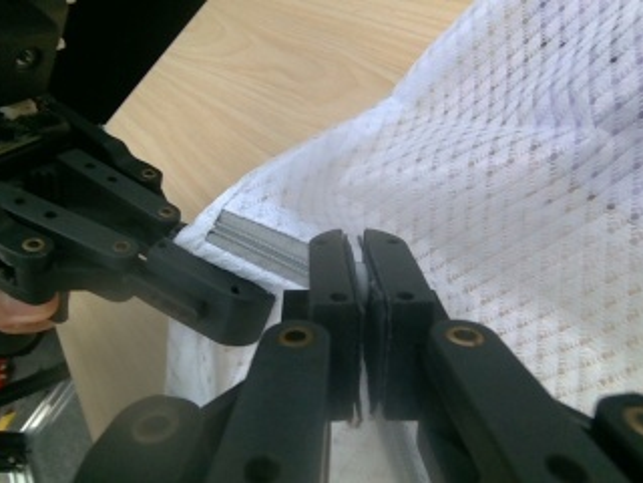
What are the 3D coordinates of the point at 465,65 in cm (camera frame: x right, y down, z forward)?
(6.1, -7.4, 18.4)

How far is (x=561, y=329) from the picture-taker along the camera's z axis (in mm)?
147

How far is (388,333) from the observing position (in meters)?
0.07

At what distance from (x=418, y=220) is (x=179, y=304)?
0.10 m

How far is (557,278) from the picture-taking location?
0.15m

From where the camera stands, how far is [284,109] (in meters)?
0.28

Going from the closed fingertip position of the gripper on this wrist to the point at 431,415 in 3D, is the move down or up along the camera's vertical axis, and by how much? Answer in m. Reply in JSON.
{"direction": "down", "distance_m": 0.022}

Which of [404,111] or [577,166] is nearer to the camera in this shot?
[577,166]

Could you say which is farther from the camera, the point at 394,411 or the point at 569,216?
the point at 569,216

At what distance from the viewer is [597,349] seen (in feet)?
0.46

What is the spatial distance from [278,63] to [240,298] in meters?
0.23

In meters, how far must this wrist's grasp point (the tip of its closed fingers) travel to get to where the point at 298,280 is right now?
0.01

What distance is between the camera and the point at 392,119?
0.19 m

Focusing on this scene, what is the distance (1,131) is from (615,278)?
20.8 centimetres

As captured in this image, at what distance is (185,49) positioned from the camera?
0.39 metres

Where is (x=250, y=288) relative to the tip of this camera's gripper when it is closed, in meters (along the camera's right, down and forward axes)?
(-0.027, 0.007, 0.010)

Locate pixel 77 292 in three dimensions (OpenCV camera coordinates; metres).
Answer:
(-0.180, 0.038, 0.318)

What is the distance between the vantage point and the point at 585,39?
161mm

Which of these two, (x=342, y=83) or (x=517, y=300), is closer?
(x=517, y=300)

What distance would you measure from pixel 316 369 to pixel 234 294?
68 millimetres

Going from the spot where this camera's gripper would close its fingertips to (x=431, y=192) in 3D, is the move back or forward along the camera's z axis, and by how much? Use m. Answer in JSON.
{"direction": "forward", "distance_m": 0.060}

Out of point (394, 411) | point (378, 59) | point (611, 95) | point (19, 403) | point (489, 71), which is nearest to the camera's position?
point (394, 411)

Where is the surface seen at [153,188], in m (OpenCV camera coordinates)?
(-0.062, -0.020, 0.159)

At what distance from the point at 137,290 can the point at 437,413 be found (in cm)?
9.5

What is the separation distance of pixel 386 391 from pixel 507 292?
0.10 m

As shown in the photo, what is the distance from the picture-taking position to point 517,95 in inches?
6.90

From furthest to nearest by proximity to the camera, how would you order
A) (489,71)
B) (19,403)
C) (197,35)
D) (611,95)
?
(19,403) > (197,35) > (489,71) > (611,95)
